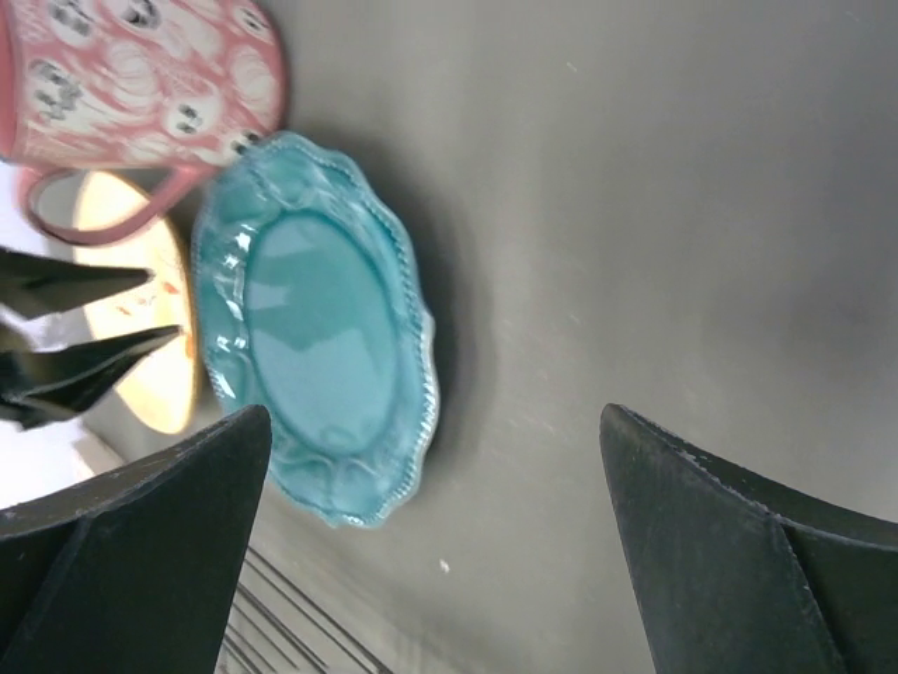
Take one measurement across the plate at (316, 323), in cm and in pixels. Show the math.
Physical size ≈ 19.7 cm
Edges: (263, 144), (371, 525)
Size in the image = √((371 - 263)² + (525 - 144)²) = 396 px
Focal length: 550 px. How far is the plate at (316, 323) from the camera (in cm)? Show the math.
Depth = focal length · physical size / size in the image = 550 · 19.7 / 396 = 27.4 cm
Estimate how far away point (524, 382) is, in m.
0.228
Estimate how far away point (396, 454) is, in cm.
26.3
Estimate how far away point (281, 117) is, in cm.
28.6
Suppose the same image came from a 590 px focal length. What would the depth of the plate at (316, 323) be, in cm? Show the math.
Depth = focal length · physical size / size in the image = 590 · 19.7 / 396 = 29.4 cm
